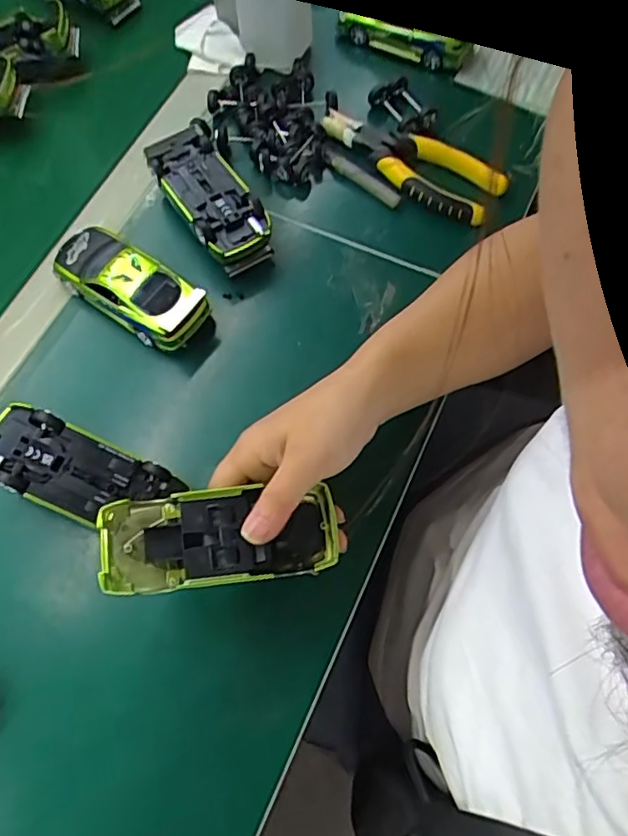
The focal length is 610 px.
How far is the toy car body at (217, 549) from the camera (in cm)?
34.6
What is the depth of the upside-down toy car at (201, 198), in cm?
49.0
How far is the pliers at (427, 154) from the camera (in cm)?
51.0
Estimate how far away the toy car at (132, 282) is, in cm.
45.6
